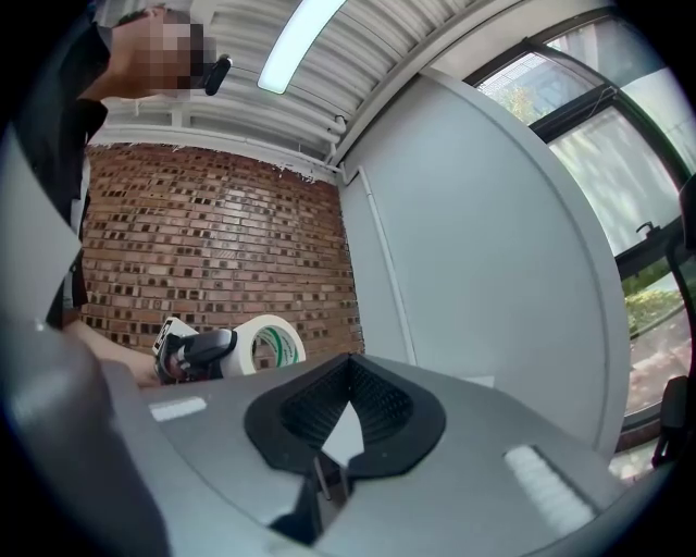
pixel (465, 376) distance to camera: 580mm
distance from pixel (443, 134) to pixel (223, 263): 1456mm
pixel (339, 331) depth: 1072mm
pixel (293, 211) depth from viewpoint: 1175mm
